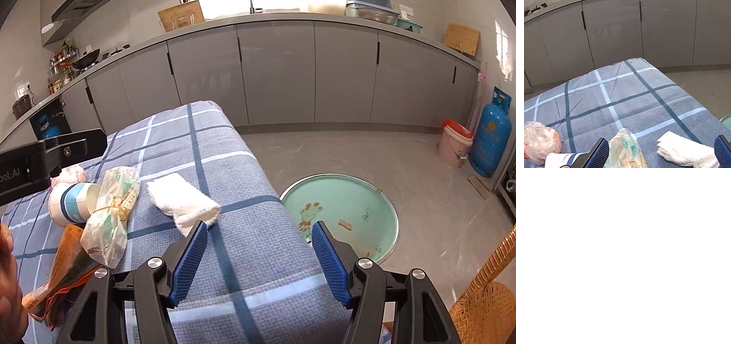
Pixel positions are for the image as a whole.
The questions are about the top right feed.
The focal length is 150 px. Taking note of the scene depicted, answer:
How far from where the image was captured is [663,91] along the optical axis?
35.1 cm

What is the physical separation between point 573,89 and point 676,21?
0.935 metres

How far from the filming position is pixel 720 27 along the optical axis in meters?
1.001

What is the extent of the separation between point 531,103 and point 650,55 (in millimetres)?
987

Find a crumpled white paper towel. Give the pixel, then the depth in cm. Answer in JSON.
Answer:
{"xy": [688, 154], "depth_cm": 19.1}

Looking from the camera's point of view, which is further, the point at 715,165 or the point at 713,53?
the point at 713,53

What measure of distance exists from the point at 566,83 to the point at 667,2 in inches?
35.40

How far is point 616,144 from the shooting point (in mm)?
208

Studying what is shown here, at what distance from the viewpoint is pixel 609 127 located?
28.6 cm

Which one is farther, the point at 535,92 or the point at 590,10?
the point at 535,92

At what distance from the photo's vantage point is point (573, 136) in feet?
0.920

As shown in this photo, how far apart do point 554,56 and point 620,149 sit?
126.0 centimetres

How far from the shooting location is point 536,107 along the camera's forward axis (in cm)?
37.7

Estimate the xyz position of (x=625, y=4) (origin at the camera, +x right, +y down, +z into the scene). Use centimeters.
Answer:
(-4.2, -57.3, 98.3)

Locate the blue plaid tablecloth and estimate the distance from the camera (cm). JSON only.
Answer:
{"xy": [618, 99], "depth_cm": 35.4}

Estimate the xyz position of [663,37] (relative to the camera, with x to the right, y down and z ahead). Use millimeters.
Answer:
(265, -368, 1111)

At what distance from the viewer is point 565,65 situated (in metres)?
1.279

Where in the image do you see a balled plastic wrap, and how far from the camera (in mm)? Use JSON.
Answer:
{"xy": [537, 141], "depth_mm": 214}

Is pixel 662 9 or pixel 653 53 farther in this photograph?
pixel 653 53

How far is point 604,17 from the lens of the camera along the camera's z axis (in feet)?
3.423
